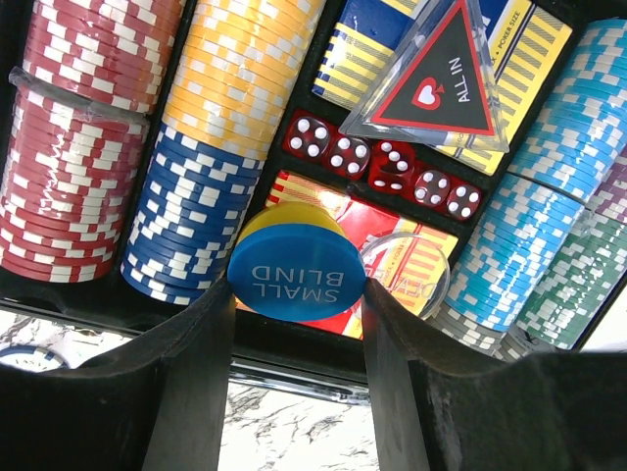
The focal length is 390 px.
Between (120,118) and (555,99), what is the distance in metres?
0.17

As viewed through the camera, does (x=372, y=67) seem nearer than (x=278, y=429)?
Yes

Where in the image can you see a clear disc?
[415,270]

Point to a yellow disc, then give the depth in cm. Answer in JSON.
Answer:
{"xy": [292, 216], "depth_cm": 13.8}

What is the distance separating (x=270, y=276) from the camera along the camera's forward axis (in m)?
0.14

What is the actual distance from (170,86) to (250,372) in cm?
14.9

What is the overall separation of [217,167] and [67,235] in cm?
5.7

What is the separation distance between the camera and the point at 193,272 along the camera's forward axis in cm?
14.3

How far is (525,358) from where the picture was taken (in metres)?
0.04

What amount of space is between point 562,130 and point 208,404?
170 mm

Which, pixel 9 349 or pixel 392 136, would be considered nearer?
pixel 392 136

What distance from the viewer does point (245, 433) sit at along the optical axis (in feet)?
0.78

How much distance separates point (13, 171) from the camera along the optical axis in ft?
0.40

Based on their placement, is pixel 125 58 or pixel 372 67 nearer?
pixel 125 58

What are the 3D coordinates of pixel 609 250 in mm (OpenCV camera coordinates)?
(139, 6, 180)

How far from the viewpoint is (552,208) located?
0.16 meters

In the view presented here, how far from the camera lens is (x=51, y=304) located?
150 mm

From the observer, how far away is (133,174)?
0.14 m

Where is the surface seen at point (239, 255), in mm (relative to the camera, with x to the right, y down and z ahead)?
(-26, 6, 133)

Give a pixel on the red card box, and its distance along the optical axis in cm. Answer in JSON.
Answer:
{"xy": [391, 221], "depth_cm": 17.1}
